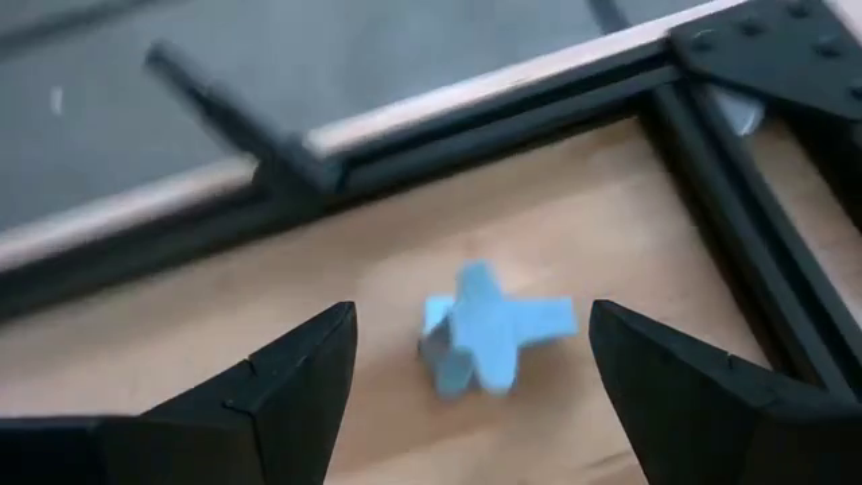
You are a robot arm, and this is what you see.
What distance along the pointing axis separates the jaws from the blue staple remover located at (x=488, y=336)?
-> 8 mm
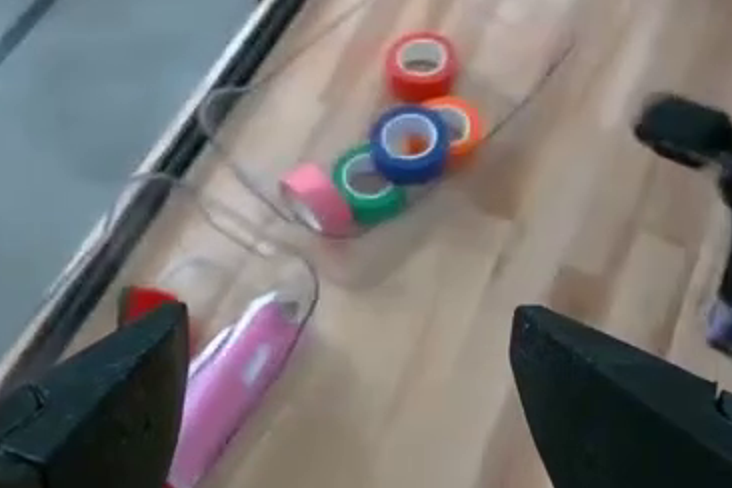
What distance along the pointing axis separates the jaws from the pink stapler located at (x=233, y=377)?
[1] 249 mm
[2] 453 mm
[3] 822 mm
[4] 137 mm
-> 1
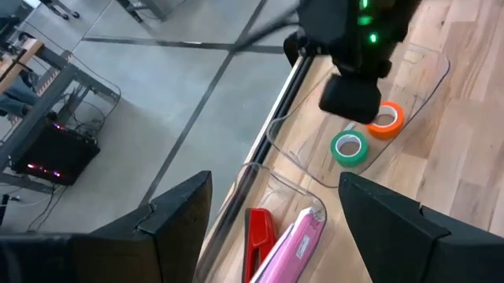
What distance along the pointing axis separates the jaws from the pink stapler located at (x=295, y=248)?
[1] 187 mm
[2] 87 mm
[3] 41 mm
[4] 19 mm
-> 1
